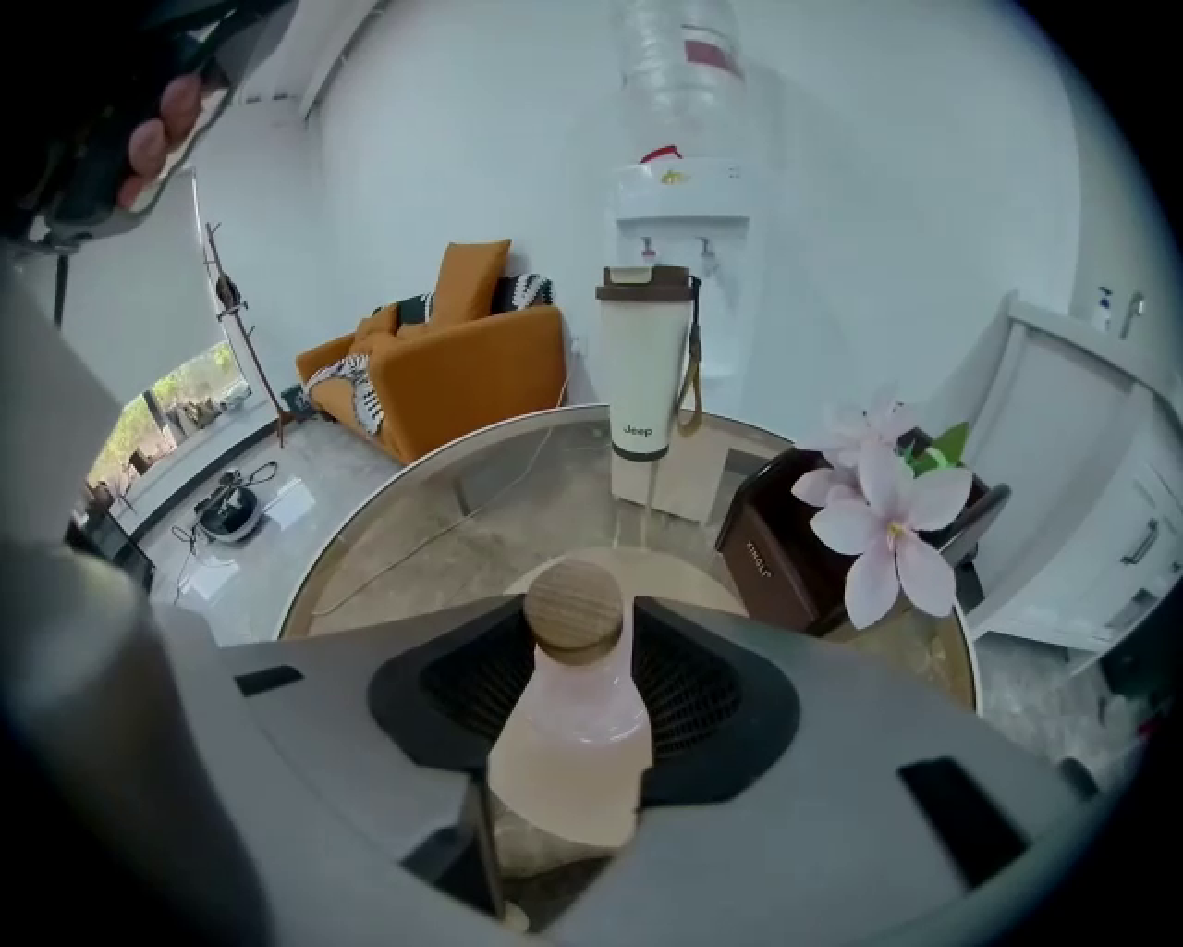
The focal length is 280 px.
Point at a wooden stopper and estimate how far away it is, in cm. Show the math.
Pixel: (577, 609)
Opposite edges: (549, 566), (602, 654)
Size in pixels = √((602 - 549)² + (654 - 566)²) = 103 px
True size ≈ 3.4 cm
Distance from the camera = focal length × true size / size in pixels = 280 × 3.4 / 103 = 9.2 cm
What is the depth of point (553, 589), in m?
0.089
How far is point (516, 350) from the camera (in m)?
0.823
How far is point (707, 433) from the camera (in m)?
0.376
